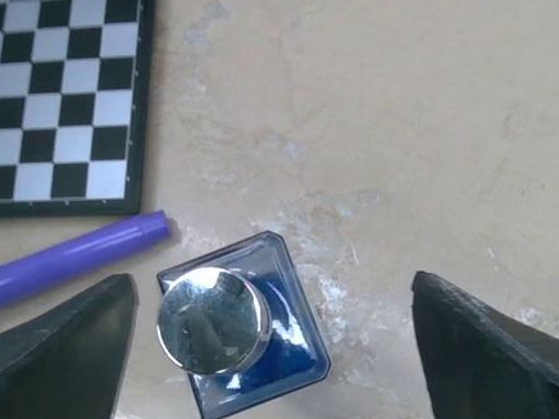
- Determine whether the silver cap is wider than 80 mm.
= no
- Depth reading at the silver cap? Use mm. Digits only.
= 175
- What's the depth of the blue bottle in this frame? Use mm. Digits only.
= 172
